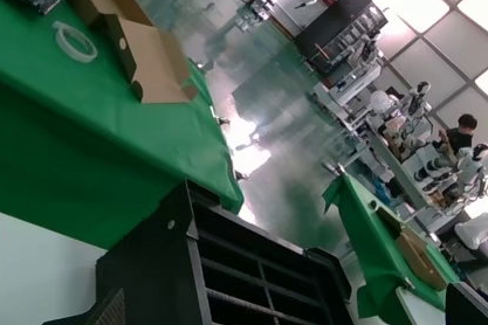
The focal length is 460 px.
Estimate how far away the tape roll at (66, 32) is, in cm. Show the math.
Physical size ≈ 10.4 cm
Edges: (54, 22), (91, 59)
Apparent size = √((91 − 54)² + (59 − 22)²) = 52 px
Distance from the camera = focal length × physical size ÷ apparent size = 460 × 10.4 ÷ 52 = 92.0 cm
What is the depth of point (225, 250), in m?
0.56
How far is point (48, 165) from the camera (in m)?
0.82
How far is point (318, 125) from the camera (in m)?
6.52
